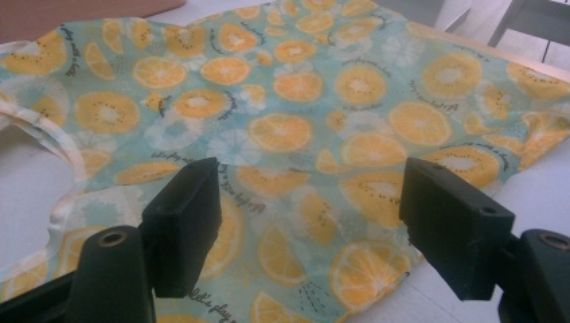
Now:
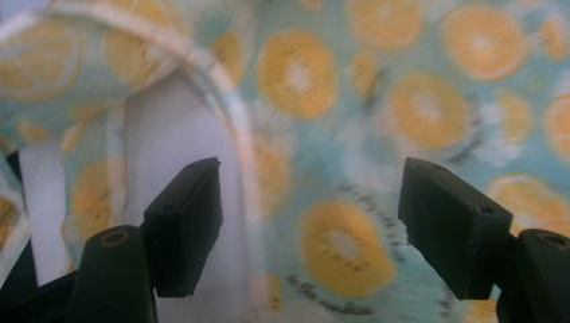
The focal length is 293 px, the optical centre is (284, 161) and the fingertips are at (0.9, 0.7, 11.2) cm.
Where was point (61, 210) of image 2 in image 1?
out of view
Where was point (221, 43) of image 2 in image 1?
[41, 104]
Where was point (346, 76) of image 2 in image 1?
[142, 104]
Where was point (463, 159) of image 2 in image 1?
[227, 115]
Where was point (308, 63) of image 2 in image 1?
[114, 106]
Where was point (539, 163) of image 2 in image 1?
[278, 105]
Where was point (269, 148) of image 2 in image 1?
[94, 152]
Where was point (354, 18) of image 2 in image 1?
[141, 79]
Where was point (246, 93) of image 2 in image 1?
[70, 129]
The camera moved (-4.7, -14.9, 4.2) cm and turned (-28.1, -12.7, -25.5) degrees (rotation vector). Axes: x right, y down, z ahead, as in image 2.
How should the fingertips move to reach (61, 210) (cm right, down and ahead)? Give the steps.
Same point in image 1: out of view, so can't triangulate
Depth by eye ≈ 14.6 cm
Right of the camera ≈ -11.3 cm
Down from the camera ≈ 2.5 cm
From the fingertips = (right, down, depth) - fingertips = (-11.3, 2.5, 14.6) - (0.9, 0.7, 11.2) = (-12.2, 1.8, 3.4) cm
Between the fingers? no
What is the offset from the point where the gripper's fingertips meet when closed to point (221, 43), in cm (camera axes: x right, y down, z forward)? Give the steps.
Same point in image 1: (41, 104)
Lens distortion: small
Corrected for the turn = (41, 104) rotated by (28.1, 12.7, 25.5) degrees = (162, -165)
Disparity in y = -165 - 43 = -208 px
Pixels from centre = -165 - 161 = -326 px
Depth = (focal length · move down - pixels from centre · move ahead) / disparity = (293 · (-14.9) - (-326) · 4.2) / (-208) = (-4365.7 - (-1369.2)) / (-208) = -2996.5 / (-208) = 14.4 cm
Right of the camera = (x - centre x) · depth / focal length = (221 - 284) · 14.4 / 293 = -3.1 cm
Down from the camera = (y - centre y) · depth / focal length = (43 - 161) · 14.4 / 293 = -5.8 cm
From the fingertips = (right, down, depth) - fingertips = (-3.1, -5.8, 14.4) - (0.9, 0.7, 11.2) = (-4.0, -6.5, 3.2) cm
Between the fingers? no
